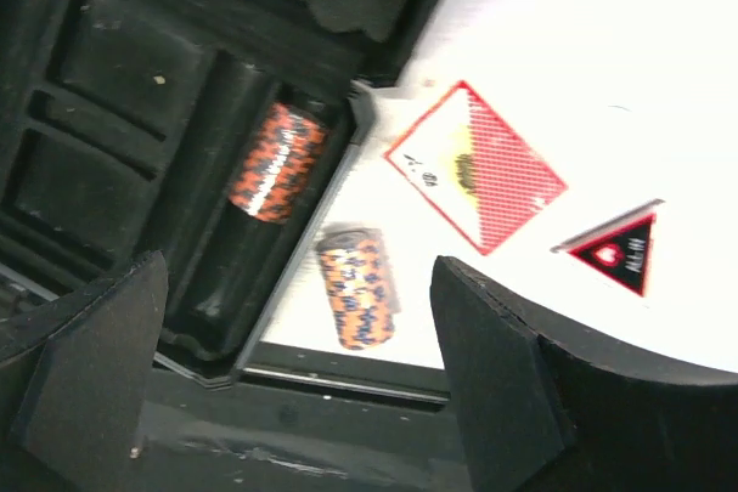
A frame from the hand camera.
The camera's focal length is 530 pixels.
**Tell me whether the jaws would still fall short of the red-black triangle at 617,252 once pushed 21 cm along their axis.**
no

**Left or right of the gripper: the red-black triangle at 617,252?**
right

